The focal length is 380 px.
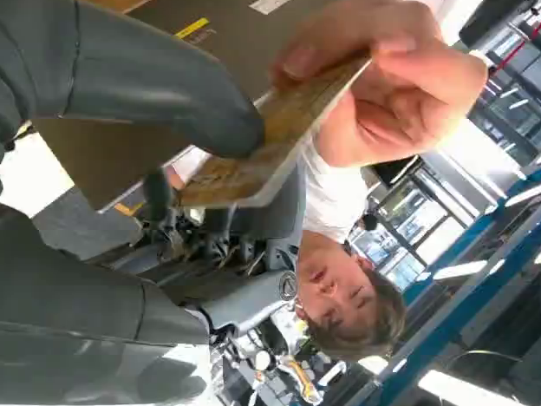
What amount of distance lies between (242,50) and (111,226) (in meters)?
2.46

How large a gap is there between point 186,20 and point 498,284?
4011mm

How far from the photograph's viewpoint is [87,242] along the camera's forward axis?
2.48 metres

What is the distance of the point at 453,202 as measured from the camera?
4.98 m

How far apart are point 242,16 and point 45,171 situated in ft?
1.27

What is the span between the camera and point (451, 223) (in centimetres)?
500.3

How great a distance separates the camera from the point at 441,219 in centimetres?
503.8

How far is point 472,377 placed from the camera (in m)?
2.99

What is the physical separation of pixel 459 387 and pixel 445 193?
2.85m

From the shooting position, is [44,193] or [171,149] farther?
[44,193]

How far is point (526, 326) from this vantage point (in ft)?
9.53

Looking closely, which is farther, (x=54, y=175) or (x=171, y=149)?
(x=54, y=175)

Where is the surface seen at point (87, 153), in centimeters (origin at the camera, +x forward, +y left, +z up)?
(33.2, 16.5, 4.4)

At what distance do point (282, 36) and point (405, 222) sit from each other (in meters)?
5.12

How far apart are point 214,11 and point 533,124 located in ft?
17.46

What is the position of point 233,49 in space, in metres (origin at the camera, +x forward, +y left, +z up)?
(0.388, 0.039, 0.160)

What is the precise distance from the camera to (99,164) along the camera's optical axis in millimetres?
323

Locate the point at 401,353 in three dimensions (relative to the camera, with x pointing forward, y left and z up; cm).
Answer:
(359.4, -125.4, -144.0)

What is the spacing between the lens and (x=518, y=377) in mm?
2649

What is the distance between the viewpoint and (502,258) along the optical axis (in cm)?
357.0
